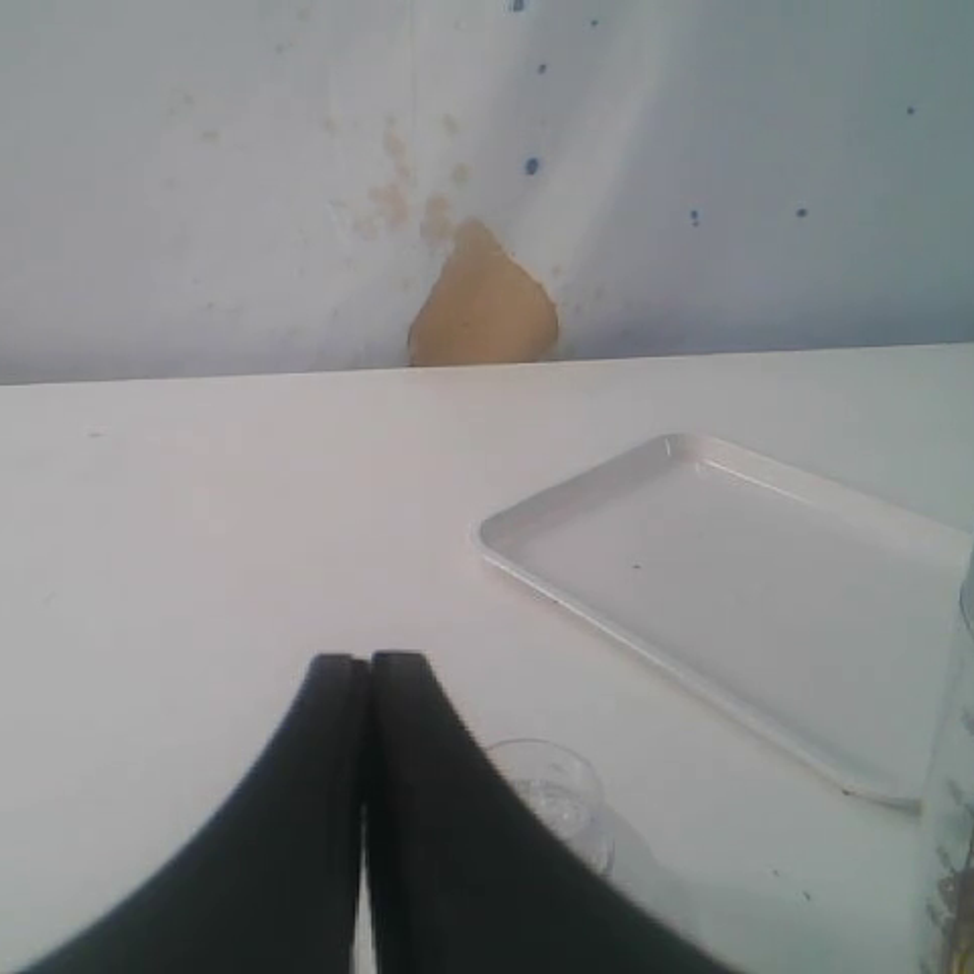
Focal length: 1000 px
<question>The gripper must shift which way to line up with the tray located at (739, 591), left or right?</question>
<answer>right</answer>
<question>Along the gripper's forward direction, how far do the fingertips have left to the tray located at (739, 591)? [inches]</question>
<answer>11.9</answer>
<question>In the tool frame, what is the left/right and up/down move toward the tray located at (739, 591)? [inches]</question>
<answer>right by 6.9 and down by 6.0</answer>
